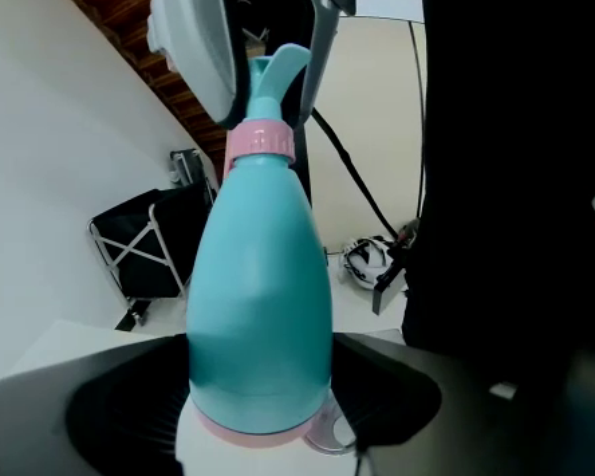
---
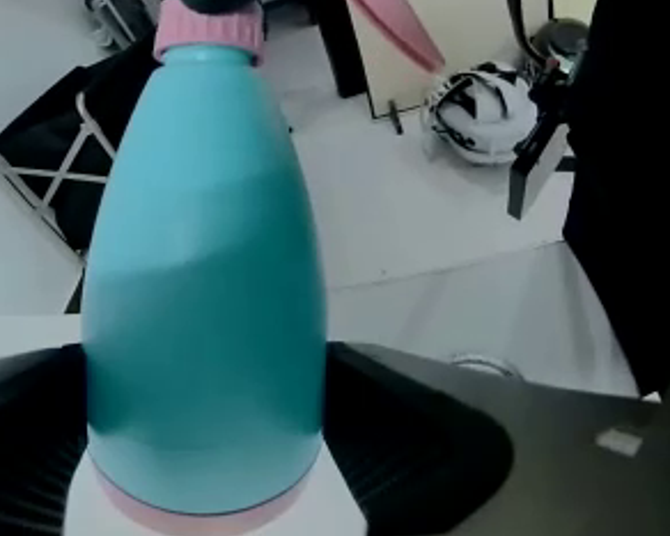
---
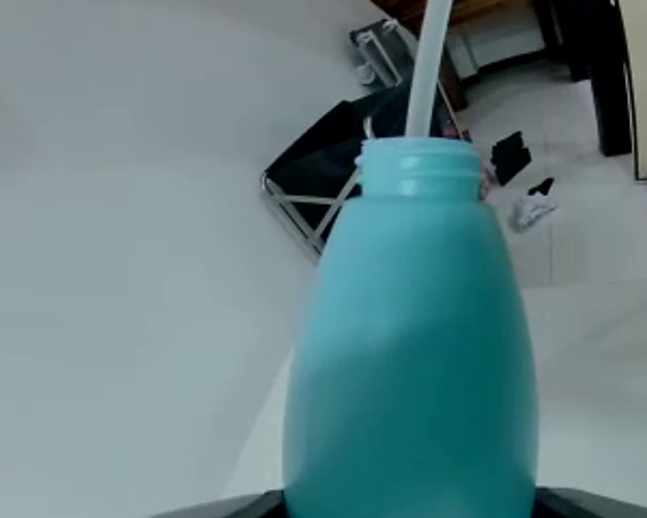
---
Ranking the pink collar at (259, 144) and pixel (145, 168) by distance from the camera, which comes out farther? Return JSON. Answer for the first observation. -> {"estimate": "pixel (145, 168)"}
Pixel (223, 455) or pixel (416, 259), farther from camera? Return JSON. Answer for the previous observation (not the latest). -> {"estimate": "pixel (416, 259)"}
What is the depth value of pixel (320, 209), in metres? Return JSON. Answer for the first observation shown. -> {"estimate_m": 1.55}
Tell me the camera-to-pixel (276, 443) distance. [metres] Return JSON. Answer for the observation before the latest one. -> {"estimate_m": 0.08}
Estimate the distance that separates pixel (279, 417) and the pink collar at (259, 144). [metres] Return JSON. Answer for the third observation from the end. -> {"estimate_m": 0.11}
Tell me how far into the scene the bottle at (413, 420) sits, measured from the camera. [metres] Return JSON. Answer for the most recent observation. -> {"estimate_m": 0.05}
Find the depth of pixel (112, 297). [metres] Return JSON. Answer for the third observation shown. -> {"estimate_m": 0.85}
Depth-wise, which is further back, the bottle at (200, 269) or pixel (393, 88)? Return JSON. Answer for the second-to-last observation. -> {"estimate": "pixel (393, 88)"}
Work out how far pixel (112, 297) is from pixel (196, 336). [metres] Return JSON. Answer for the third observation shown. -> {"estimate_m": 0.27}
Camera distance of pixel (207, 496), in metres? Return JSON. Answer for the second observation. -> {"estimate_m": 0.08}
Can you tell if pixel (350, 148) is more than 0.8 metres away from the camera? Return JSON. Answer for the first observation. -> {"estimate": true}
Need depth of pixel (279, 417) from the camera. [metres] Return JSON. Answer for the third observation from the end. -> {"estimate_m": 0.06}
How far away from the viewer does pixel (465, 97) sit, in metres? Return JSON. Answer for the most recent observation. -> {"estimate_m": 3.24}
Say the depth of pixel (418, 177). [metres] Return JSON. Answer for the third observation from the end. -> {"estimate_m": 1.42}
